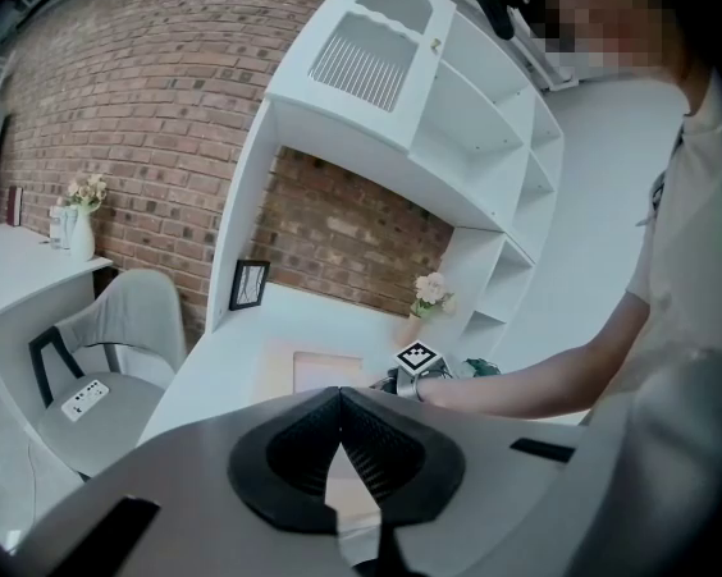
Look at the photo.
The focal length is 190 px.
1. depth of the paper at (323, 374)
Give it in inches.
16.1
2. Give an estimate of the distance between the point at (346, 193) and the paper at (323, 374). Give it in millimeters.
584
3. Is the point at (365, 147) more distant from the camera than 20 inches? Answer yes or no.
No.
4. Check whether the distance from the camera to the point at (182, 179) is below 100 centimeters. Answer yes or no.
Yes.
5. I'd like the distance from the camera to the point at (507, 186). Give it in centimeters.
52.9
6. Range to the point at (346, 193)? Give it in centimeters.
64.8
